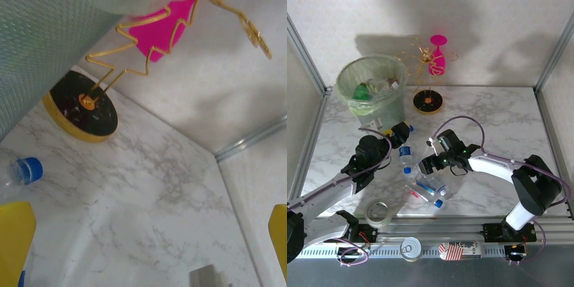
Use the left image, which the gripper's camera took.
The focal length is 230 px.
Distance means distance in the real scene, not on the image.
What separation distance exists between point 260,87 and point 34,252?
66.0 cm

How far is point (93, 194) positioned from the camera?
1.215ft

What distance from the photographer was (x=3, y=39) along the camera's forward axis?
121 millimetres

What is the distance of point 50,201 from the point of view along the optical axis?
31.3cm

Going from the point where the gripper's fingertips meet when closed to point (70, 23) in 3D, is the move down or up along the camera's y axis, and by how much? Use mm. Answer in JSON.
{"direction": "up", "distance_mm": 96}

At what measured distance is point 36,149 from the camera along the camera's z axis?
1.107 ft

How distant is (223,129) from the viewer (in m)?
0.792

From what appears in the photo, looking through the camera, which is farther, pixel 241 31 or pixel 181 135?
pixel 181 135

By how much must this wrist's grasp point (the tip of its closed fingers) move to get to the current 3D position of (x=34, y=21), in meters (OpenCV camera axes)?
(-0.058, -0.091, 0.023)

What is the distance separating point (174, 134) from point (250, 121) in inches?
10.91

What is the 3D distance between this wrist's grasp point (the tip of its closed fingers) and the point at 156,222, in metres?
0.373

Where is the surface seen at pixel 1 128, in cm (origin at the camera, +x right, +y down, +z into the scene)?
(-13.7, -1.4, 22.7)

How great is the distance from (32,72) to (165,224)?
1.265 ft

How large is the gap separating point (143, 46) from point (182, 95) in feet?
0.806

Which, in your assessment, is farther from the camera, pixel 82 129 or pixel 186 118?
pixel 186 118

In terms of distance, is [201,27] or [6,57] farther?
[201,27]

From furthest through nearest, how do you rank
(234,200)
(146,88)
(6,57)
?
1. (234,200)
2. (146,88)
3. (6,57)

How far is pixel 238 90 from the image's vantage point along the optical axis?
25.60 inches

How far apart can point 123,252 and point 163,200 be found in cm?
16.5

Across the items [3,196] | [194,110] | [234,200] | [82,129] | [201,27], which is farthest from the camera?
[234,200]

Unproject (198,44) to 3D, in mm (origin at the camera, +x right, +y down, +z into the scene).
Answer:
(123, -222, 520)

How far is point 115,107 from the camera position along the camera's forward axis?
54.5 centimetres

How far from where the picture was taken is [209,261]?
50.7cm

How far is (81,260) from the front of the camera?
0.300 metres

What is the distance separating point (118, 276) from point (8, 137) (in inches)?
9.52

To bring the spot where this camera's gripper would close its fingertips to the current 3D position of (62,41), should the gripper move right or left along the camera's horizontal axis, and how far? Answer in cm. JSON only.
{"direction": "left", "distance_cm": 5.3}

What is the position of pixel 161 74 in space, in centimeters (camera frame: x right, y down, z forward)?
(4.4, -17.0, 57.5)
